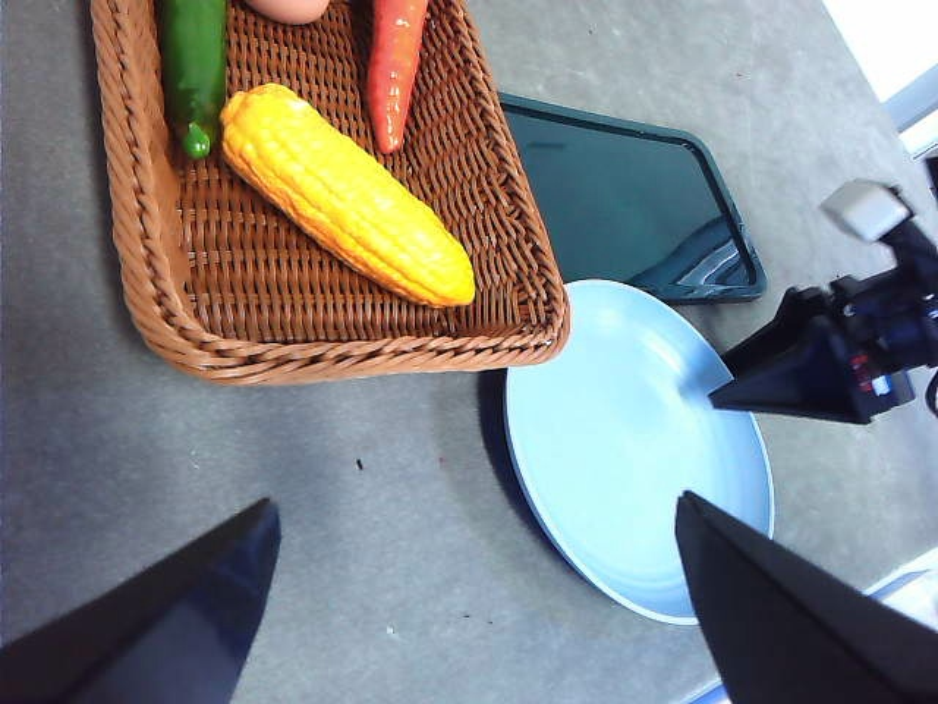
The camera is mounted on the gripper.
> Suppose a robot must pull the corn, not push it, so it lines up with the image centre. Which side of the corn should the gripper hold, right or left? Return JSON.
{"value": "right"}
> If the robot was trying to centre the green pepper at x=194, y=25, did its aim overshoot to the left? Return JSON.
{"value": "no"}
